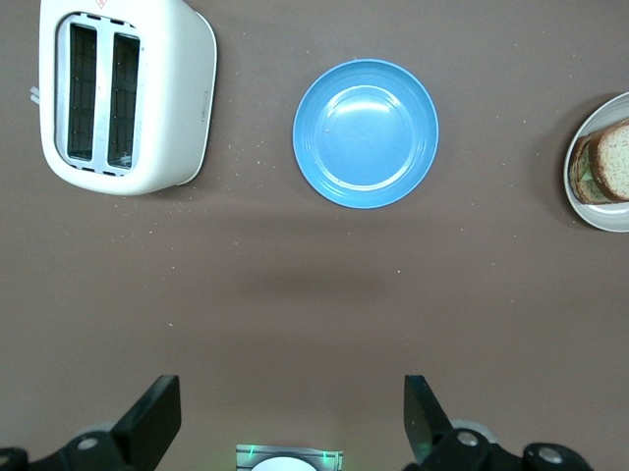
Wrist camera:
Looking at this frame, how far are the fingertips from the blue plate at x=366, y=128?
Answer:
43.6 cm.
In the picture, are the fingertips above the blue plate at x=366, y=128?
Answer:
No.
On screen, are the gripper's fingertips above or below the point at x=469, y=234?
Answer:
Below.
